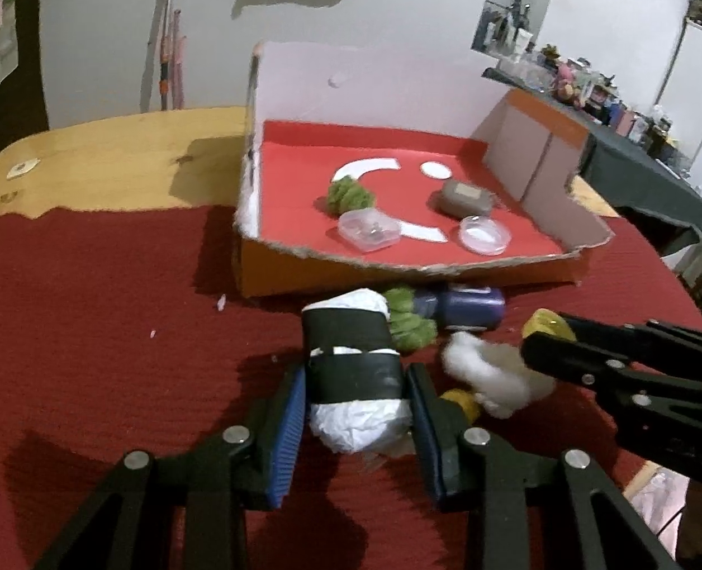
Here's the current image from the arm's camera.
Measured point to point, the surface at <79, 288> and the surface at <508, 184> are 40.3 centimeters apart.
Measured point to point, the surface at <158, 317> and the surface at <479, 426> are 18.0 centimeters apart.
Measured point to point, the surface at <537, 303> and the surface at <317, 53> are 28.5 centimeters apart.
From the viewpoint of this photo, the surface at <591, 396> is 17.4 centimeters away.
